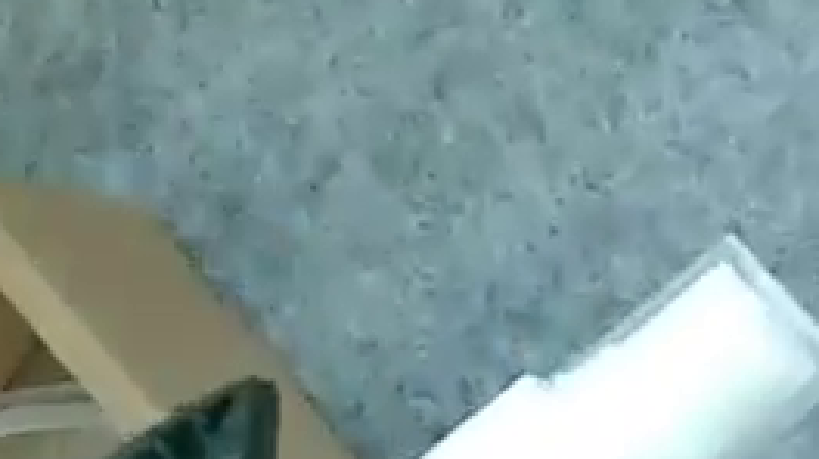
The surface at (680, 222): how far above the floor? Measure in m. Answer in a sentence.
It's 0.000 metres up.

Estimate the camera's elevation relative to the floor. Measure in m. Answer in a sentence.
It's 0.175 metres up.

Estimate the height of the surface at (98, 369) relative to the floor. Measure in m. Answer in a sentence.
It's 0.041 metres up.

